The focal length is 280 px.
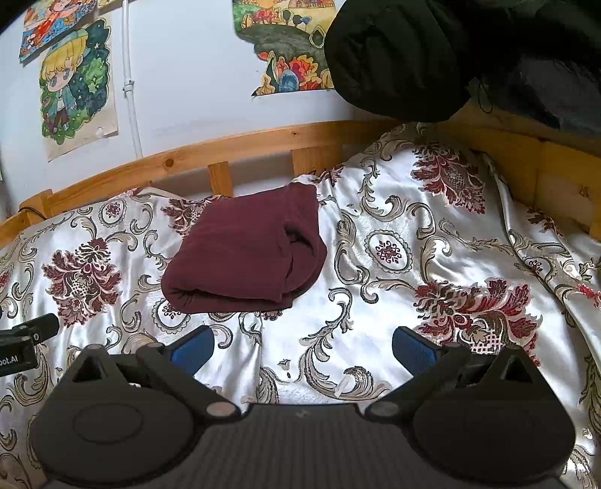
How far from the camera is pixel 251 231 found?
14.75 inches

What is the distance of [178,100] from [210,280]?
0.49 meters

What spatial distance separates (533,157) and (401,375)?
44.3 cm

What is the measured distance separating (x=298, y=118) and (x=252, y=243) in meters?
0.42

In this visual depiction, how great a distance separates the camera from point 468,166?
0.44 meters

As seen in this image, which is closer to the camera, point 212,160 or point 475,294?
point 475,294

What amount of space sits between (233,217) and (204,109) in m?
0.34

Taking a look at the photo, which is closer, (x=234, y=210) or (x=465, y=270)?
(x=465, y=270)

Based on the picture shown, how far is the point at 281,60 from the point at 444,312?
0.64 meters

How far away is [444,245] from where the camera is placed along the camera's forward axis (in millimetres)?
347

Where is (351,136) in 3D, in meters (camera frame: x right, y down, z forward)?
(0.110, -0.290, 0.599)

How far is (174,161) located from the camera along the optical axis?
535 mm

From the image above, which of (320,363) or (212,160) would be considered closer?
(320,363)

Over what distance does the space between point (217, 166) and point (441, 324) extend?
527mm

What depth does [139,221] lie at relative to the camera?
49.7 cm

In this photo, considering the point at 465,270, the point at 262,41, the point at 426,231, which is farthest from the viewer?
the point at 262,41

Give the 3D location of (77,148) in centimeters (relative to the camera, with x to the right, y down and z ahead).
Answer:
(-59.2, -29.5, 49.9)

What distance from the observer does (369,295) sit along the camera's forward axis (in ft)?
1.12

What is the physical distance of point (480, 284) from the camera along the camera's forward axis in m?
0.28

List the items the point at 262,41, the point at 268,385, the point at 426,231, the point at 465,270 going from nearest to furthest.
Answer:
the point at 268,385
the point at 465,270
the point at 426,231
the point at 262,41

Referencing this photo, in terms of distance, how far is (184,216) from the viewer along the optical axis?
1.785 feet

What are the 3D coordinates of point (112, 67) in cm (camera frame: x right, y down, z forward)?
(-47.5, -47.8, 43.8)

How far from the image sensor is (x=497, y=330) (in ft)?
0.78
